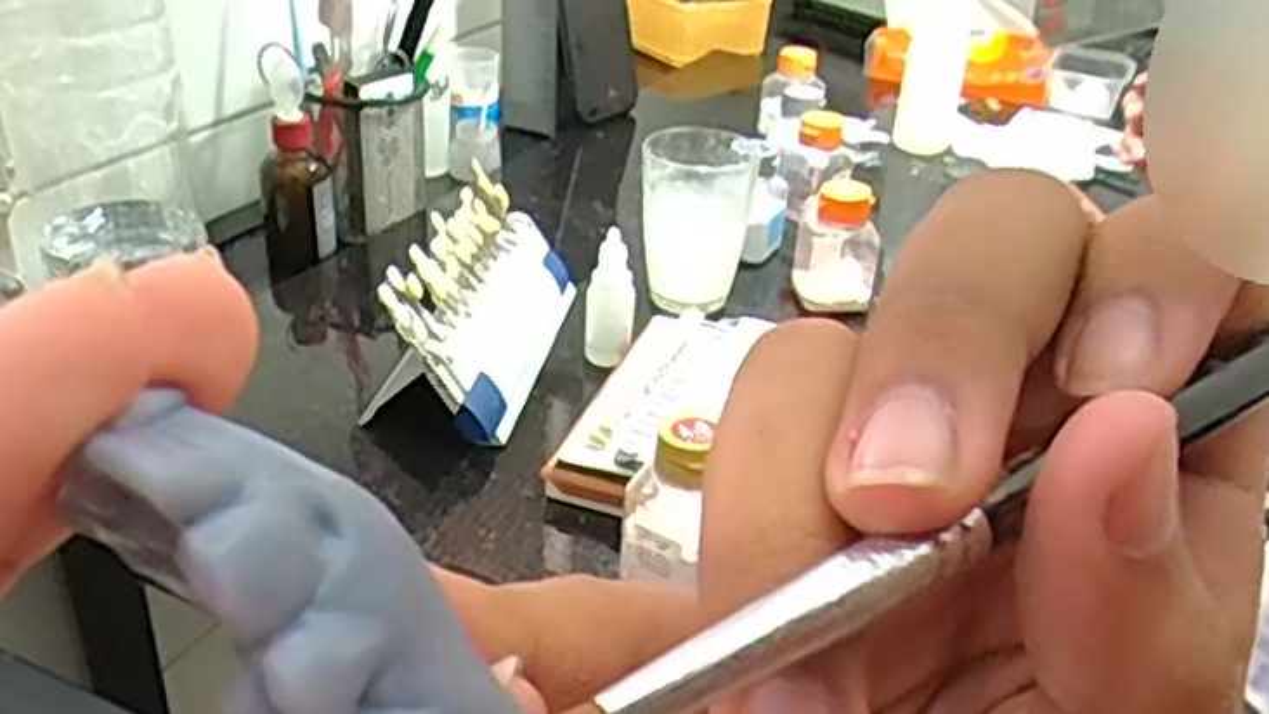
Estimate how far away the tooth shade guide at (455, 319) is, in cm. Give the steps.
Edge pixels: (480, 164), (359, 423)
Real size: about 14.7 cm
Apparent size = sqrt((480 - 359)^2 + (423 - 164)^2) = 286 px
Focal length: about 1130 px
Depth = focal length * real size / apparent size = 1130 * 14.7 / 286 = 58.1 cm
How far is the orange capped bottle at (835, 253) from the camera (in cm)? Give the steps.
Edge pixels: (848, 177), (826, 314)
Real size: about 8.2 cm
Apparent size = sqrt((848 - 826)^2 + (314 - 177)^2) = 139 px
Depth = focal length * real size / apparent size = 1130 * 8.2 / 139 = 66.7 cm
